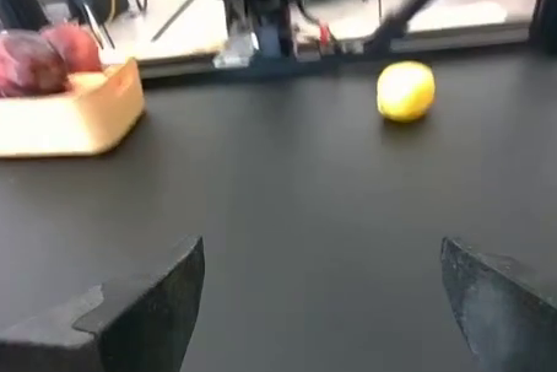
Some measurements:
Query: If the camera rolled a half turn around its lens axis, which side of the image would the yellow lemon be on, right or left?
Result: Left.
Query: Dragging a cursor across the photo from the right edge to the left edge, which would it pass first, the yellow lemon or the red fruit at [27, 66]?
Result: The yellow lemon.
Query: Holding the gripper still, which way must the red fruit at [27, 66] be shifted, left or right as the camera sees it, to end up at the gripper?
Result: Right.
